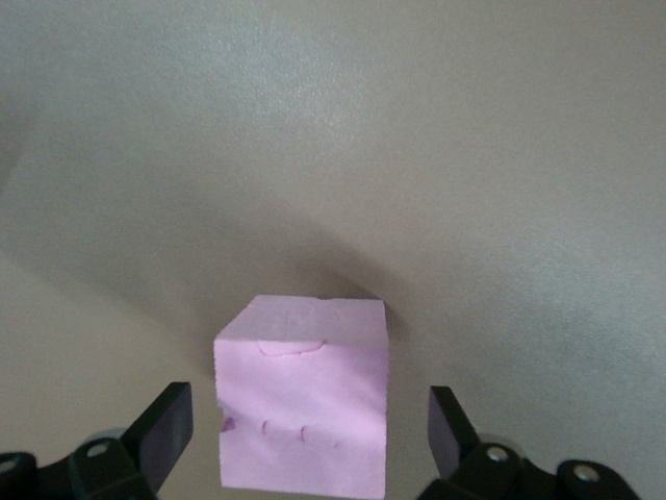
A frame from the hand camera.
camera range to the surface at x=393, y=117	18.0 cm
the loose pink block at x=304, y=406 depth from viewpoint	14.3 cm
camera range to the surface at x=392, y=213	18.7 cm
